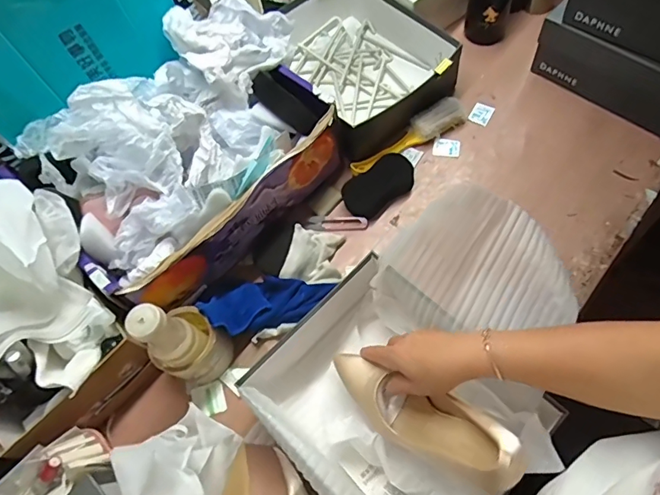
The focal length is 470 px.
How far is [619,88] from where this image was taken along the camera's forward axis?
760 mm

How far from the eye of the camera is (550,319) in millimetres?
546

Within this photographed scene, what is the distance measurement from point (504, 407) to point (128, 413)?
50.7 centimetres

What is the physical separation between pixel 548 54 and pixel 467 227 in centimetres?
47.6

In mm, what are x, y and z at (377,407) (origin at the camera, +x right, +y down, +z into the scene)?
(56, 186, 545)

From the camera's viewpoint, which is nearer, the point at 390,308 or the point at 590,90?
the point at 390,308

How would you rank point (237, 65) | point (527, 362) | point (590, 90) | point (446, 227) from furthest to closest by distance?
point (590, 90)
point (237, 65)
point (446, 227)
point (527, 362)

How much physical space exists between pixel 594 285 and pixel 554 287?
18.1 cm

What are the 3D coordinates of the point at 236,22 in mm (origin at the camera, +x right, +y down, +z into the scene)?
(-138, -337, 718)

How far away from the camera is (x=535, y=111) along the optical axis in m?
0.803

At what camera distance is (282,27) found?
2.390ft

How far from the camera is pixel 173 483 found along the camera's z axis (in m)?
0.489

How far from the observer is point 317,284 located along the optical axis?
700mm

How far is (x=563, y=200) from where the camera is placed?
744mm

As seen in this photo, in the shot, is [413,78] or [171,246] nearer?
[171,246]

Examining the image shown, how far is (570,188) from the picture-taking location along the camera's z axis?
0.758 m

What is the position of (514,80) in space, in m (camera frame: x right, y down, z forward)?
(0.340, -0.307, 0.844)

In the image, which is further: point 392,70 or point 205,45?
point 392,70

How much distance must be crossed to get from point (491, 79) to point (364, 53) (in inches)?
9.59

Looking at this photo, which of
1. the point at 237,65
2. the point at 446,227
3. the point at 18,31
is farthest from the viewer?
the point at 237,65

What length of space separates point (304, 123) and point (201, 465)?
47.3cm

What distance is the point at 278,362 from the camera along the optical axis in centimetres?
69.4

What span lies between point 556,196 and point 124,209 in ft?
2.149
